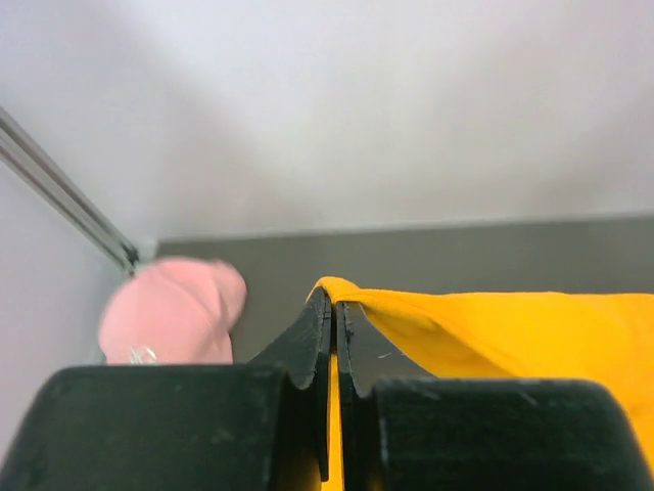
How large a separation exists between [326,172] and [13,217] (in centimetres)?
38.6

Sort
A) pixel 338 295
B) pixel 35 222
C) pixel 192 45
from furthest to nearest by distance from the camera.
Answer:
pixel 35 222 > pixel 192 45 > pixel 338 295

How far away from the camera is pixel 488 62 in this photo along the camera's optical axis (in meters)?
0.397

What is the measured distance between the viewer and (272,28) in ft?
1.207

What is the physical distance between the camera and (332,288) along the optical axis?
13.8 cm

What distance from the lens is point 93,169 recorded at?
522 mm

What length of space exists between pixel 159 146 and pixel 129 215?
6.69 inches

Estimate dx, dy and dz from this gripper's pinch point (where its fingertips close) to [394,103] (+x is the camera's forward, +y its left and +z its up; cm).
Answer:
(29.0, -6.8, 17.6)

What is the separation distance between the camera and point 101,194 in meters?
0.564

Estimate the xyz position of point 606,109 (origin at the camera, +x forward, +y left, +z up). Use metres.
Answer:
(0.446, -0.310, 0.154)

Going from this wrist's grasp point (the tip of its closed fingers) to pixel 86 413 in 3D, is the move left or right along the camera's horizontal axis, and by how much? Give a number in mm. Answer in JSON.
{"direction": "left", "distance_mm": 21}

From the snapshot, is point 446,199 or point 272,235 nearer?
point 446,199

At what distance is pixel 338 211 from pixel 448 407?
1.865ft

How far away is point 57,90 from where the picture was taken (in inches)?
16.57

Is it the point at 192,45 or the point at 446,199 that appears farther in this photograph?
the point at 446,199

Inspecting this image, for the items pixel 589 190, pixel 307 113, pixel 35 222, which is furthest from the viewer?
pixel 589 190

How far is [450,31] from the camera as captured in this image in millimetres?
371

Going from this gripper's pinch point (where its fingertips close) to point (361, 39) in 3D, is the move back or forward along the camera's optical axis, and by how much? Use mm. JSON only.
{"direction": "forward", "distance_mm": 228}

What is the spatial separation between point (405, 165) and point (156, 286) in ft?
1.146

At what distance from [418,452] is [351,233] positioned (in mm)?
600

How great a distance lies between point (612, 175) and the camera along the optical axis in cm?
53.4

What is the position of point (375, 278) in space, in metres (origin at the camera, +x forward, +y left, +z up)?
(0.581, -0.063, -0.047)

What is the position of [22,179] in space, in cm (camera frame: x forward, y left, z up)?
(48.4, 38.0, 8.2)

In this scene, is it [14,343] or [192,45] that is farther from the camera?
[14,343]

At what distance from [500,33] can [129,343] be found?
1.682 ft

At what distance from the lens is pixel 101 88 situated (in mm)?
420

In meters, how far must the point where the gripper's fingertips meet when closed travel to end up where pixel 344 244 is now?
0.470
